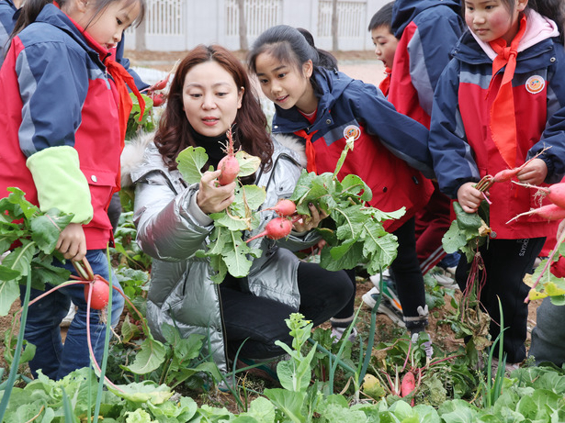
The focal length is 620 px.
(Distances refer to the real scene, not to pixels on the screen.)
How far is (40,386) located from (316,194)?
39.4 inches

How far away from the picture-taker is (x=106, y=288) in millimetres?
1867

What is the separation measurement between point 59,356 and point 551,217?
177 cm

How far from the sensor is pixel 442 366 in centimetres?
227

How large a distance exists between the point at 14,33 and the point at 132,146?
55 centimetres

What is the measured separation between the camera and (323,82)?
2561mm

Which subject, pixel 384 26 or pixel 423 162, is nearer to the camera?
pixel 423 162

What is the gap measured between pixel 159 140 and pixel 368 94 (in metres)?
0.87

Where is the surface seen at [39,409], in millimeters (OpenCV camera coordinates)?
(-600, 491, 1559)

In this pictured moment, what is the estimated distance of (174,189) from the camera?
2307 mm

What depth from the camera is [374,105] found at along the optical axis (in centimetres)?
253

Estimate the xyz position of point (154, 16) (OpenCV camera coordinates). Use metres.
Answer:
(-3.81, -5.84, 18.72)

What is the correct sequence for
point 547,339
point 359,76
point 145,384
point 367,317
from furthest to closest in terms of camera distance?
point 359,76 → point 367,317 → point 547,339 → point 145,384

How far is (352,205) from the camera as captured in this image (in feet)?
7.06

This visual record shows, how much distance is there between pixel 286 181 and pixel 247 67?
0.55 metres

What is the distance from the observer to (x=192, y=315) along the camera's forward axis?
2.30 m

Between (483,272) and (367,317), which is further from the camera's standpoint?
(367,317)

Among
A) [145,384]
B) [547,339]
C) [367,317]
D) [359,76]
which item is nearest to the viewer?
[145,384]

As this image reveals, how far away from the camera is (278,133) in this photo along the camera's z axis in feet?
8.55

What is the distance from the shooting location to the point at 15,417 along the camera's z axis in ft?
5.01

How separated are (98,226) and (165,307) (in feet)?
1.55

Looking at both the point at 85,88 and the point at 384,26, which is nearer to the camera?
the point at 85,88

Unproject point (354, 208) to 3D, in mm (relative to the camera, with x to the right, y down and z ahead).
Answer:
(239, -9, 2070)
